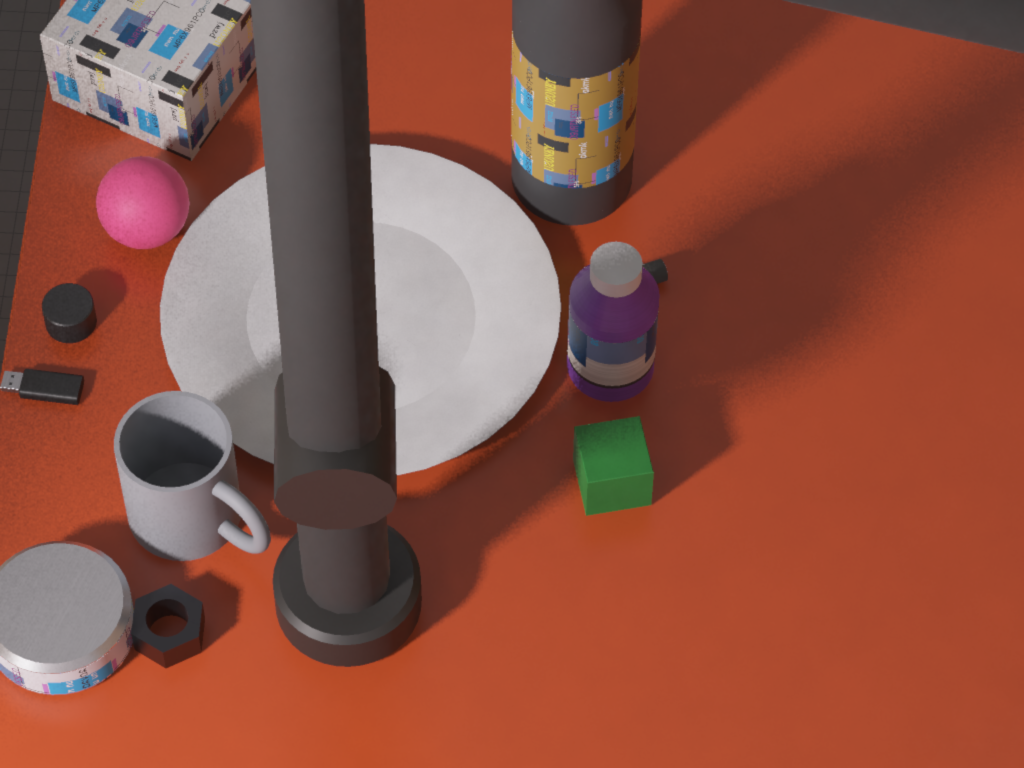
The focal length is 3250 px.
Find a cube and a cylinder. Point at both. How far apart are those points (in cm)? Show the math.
Cube: at (613, 465), depth ≈ 188.0 cm
Cylinder: at (69, 313), depth ≈ 195.7 cm
Difference across the image ≈ 33.8 cm
Depth difference = 195.7 - 188.0 = 7.7 cm
Total distance = √(difference across the image² + depth difference²) = √(33.8² + 7.7²) = 34.7 cm
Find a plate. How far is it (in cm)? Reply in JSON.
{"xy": [432, 302], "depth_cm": 198.2}
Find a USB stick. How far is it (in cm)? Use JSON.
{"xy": [44, 386], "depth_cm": 194.3}
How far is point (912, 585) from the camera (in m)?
1.884
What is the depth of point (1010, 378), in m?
1.959
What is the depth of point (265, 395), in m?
1.941
